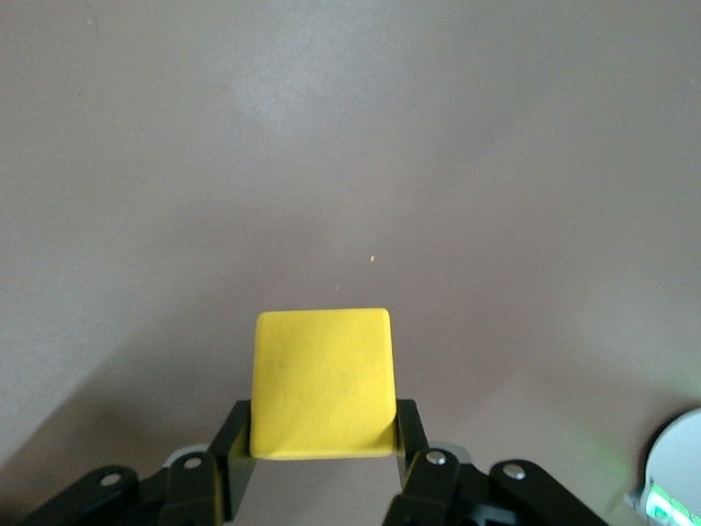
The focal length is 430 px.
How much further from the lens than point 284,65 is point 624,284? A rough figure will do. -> about 5 in
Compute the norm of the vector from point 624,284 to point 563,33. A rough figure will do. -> about 11 in
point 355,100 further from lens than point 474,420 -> no
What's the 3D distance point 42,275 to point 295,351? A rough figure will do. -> about 13 in
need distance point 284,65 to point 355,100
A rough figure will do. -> about 3 in
